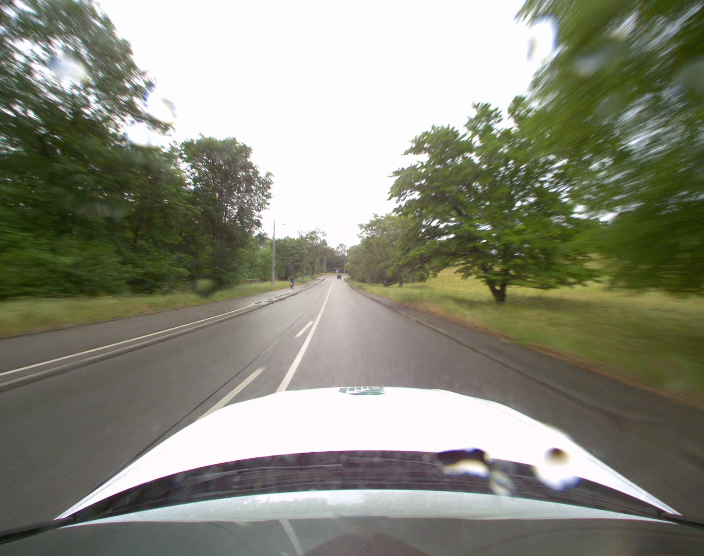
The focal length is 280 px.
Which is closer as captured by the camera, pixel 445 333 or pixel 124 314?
pixel 445 333

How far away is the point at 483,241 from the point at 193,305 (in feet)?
47.7

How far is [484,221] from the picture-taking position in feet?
42.2

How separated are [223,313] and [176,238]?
11.3 m

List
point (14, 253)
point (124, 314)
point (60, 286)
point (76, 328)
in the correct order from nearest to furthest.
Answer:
1. point (76, 328)
2. point (124, 314)
3. point (14, 253)
4. point (60, 286)

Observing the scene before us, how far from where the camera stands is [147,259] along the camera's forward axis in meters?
17.3

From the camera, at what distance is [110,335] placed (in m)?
7.45

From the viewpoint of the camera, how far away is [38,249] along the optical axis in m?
12.2

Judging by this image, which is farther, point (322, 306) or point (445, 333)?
point (322, 306)

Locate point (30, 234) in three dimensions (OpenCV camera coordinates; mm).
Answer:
(-12668, -1686, 11288)

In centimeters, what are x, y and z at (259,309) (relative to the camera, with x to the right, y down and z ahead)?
(-521, 177, 1581)

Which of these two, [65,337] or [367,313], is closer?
[65,337]

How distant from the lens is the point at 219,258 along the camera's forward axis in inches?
1005

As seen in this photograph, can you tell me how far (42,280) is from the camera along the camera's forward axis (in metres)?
11.3

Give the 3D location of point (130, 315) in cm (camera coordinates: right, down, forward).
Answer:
(-815, 137, 1041)

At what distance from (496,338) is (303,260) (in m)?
56.8

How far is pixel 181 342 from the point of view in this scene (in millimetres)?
7490

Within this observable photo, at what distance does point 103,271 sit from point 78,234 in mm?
3695

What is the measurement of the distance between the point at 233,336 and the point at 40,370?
382 centimetres

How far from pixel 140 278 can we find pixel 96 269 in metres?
3.32

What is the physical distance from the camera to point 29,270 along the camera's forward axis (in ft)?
35.7

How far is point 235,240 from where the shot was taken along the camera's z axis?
26372 millimetres

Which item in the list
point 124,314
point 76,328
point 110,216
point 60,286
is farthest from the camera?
point 110,216
